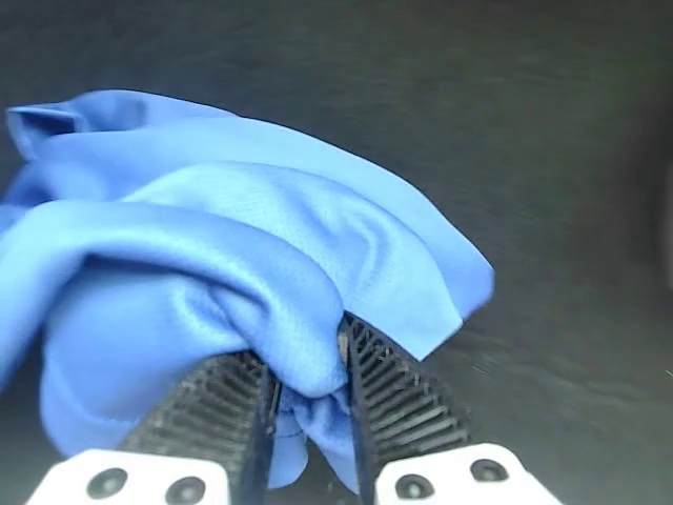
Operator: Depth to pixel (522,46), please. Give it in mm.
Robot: Roughly 203 millimetres.
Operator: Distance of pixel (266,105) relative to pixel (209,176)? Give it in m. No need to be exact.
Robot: Roughly 0.10 metres.
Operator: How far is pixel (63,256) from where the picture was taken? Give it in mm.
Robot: Roughly 109 millimetres.
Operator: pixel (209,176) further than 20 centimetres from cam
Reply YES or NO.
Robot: NO.
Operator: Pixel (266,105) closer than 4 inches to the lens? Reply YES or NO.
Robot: NO.
